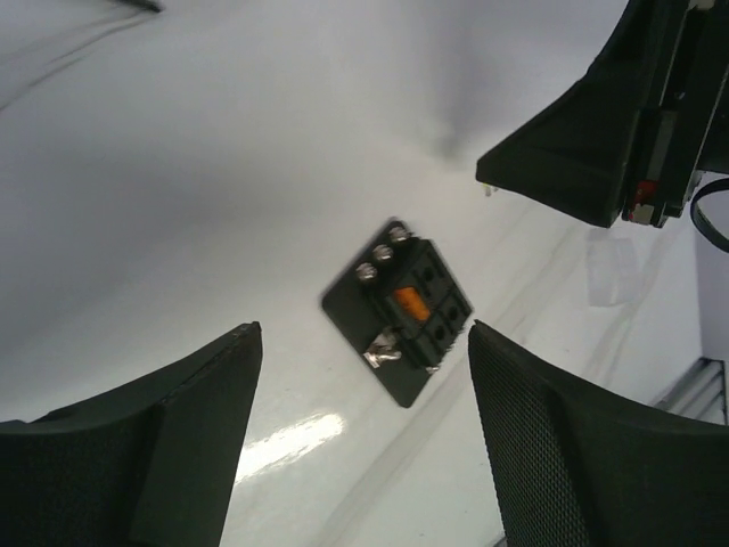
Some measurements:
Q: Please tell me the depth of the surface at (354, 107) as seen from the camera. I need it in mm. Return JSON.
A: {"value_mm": 237}
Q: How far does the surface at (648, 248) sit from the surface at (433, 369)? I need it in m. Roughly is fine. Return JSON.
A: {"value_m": 0.35}
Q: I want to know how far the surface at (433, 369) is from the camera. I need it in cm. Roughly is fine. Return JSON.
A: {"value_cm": 26}
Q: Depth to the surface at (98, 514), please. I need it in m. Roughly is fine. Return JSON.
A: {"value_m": 0.06}
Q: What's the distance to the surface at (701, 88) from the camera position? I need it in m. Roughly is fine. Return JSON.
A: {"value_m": 0.16}
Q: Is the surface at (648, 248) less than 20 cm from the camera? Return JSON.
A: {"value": false}
